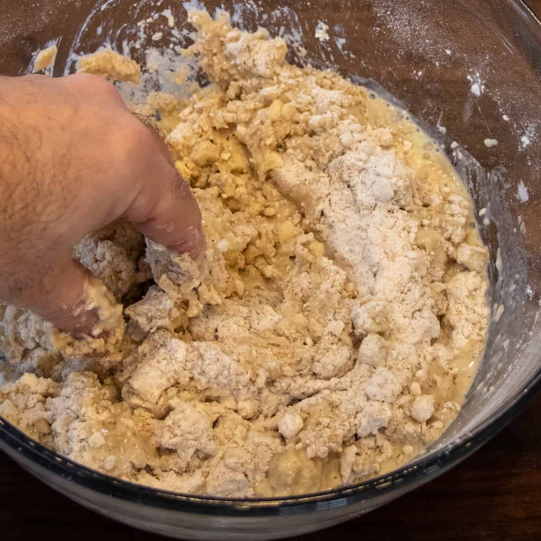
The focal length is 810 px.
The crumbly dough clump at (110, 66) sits 0.41 metres from the camera.
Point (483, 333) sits 0.36 metres from the camera.
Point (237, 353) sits 0.33 metres from the camera.
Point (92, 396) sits 0.31 metres from the camera.
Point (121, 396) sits 0.33 metres from the camera.
